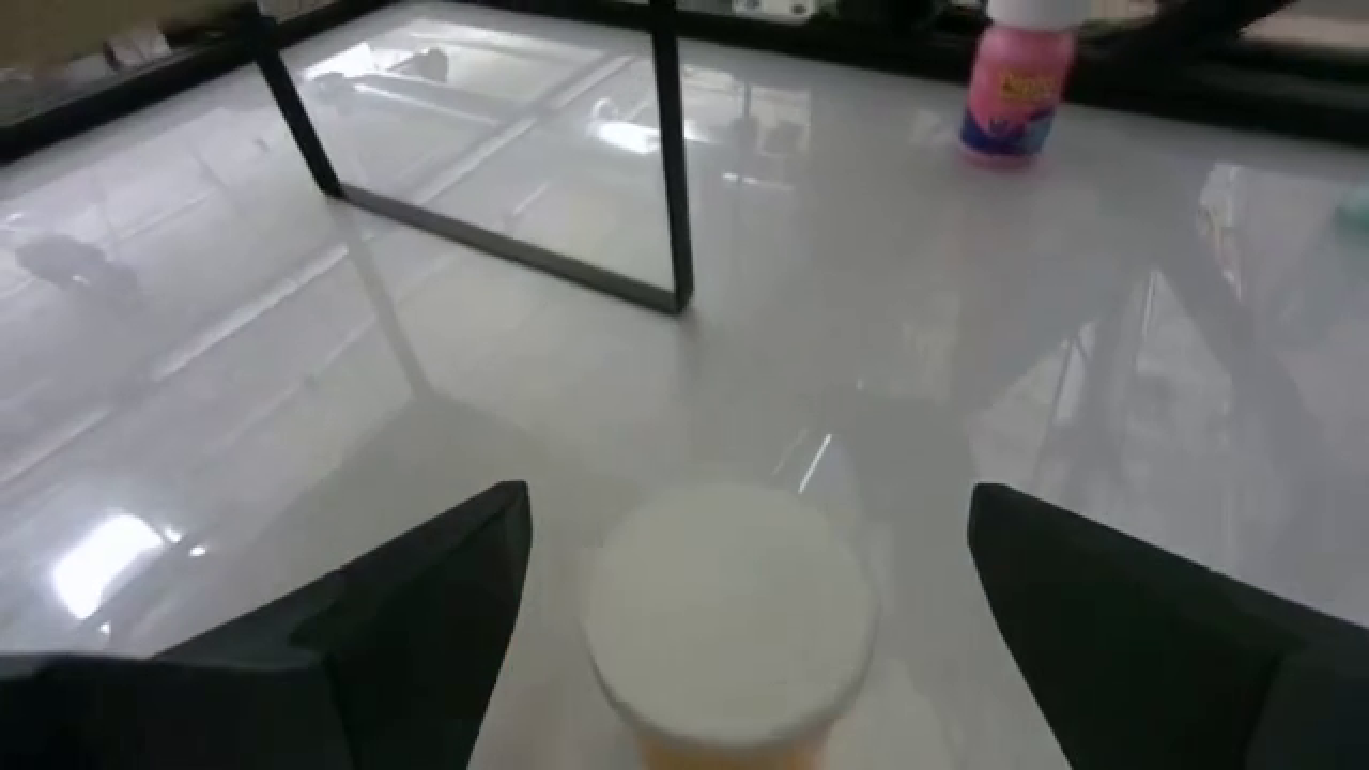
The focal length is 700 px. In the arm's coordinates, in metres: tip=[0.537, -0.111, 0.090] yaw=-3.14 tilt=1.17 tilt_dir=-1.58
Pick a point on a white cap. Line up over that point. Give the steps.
White cap: pixel (728, 610)
Going straight down, the gripper lands at: (751, 537)
Error right in the picture ~ -0.004 m
Error up in the picture ~ -0.013 m
Picture right, in the arm's axes = (cos(yaw), sin(yaw)) = (cos(-3.14), sin(-3.14)) = (-1.000, -0.002)
Picture up, in the arm's axes = (-sin(yaw), cos(yaw)) = (0.002, -1.000)
Move = error right * picture right + error up * picture up = -0.004 * (-1.000, -0.002) + (-0.013) * (0.002, -1.000) = (0.004, 0.013) m
Target = tip + move = (0.537, -0.111) + (0.004, 0.013) = (0.541, -0.098) m
Length of the move = sqrt(0.004**2 + 0.013**2) = 0.014 m
Lined up before moving (within 0.02 m)? 0.014 < 0.02, so yes
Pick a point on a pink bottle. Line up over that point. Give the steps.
Pink bottle: pixel (1017, 86)
Going straight down, the gripper lands at: (751, 537)
Error right in the picture ~ 0.126 m
Error up in the picture ~ 0.232 m
Picture right, in the arm's axes = (cos(yaw), sin(yaw)) = (cos(-3.14), sin(-3.14)) = (-1.000, -0.002)
Picture up, in the arm's axes = (-sin(yaw), cos(yaw)) = (0.002, -1.000)
Move = error right * picture right + error up * picture up = 0.126 * (-1.000, -0.002) + 0.232 * (0.002, -1.000) = (-0.126, -0.232) m
Target = tip + move = (0.537, -0.111) + (-0.126, -0.232) = (0.411, -0.343) m
Length of the move = sqrt((-0.126)**2 + (-0.232)**2) = 0.264 m
Lined up before moving (within 0.02 m)? 0.264 >= 0.02, so no
